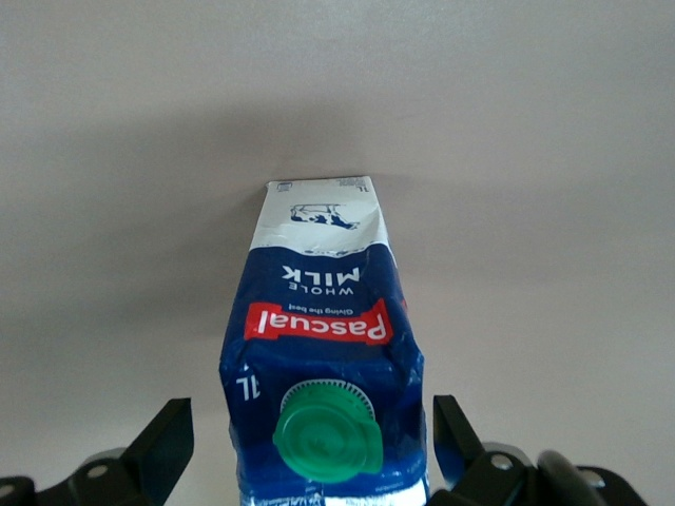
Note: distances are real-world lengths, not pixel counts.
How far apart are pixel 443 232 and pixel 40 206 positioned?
30.2cm

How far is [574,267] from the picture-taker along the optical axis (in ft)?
1.137

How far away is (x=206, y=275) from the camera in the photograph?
0.326m

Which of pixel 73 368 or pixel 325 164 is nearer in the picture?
pixel 325 164

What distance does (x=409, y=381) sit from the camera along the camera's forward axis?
133 mm

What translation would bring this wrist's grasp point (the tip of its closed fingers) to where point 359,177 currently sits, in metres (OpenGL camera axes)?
(0.025, 0.115, -0.132)

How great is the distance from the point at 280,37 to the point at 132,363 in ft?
0.960

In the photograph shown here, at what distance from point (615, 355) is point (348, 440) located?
0.378 meters

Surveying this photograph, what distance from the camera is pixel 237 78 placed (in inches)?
10.52

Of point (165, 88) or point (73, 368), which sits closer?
point (165, 88)

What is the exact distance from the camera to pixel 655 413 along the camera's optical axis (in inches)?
17.01

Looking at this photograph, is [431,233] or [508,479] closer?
[508,479]

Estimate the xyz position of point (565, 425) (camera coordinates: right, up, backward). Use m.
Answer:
(0.240, -0.182, -0.430)

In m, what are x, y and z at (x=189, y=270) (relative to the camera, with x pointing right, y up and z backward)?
(-0.119, -0.012, -0.323)

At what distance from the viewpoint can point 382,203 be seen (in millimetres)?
311

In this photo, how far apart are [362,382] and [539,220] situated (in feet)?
0.841

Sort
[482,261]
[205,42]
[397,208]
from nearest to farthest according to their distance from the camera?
[205,42]
[397,208]
[482,261]

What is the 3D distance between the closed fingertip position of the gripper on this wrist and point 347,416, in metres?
0.041

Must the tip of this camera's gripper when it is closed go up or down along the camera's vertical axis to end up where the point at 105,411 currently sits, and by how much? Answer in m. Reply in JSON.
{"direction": "down", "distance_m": 0.087}

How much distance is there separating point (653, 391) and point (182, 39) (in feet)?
1.741

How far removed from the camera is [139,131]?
10.89 inches

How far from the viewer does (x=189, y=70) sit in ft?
0.863

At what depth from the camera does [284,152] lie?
11.41 inches

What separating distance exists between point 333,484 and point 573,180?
0.941 feet

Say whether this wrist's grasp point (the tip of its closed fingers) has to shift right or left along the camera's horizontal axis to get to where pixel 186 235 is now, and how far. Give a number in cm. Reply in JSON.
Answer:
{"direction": "left", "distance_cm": 10.7}

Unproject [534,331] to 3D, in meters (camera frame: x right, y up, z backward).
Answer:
(0.178, -0.071, -0.373)

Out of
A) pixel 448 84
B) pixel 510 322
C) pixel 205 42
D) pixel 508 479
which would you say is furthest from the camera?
pixel 510 322
